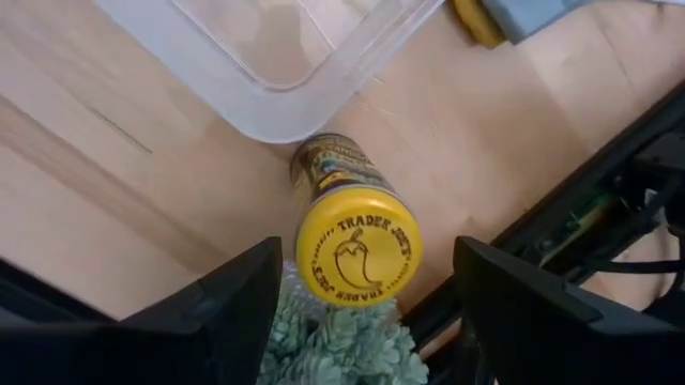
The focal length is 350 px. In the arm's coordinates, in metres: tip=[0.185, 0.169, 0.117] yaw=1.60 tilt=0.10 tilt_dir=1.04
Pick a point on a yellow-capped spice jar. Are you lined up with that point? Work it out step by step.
Yellow-capped spice jar: pixel (353, 241)
Spot straight below the gripper: (365, 223)
Error right in the image ≈ -0.004 m
Error up in the image ≈ -0.007 m
Image right, in the arm's axes = (cos(yaw), sin(yaw)) = (cos(1.60), sin(1.60)) = (-0.029, 1.000)
Image up, in the arm's axes = (-sin(yaw), cos(yaw)) = (-1.000, -0.029)
Move = error right · image right + error up · image up = -0.004 · (-0.029, 1.000) + (-0.007) · (-1.000, -0.029) = (0.007, -0.004) m
Target = tip + move = (0.185, 0.169) + (0.007, -0.004) = (0.192, 0.165) m
Distance to move = √(0.007² + (-0.004)²) = 0.008 m
Lined up (within 0.02 m)? 0.008 < 0.02, so yes
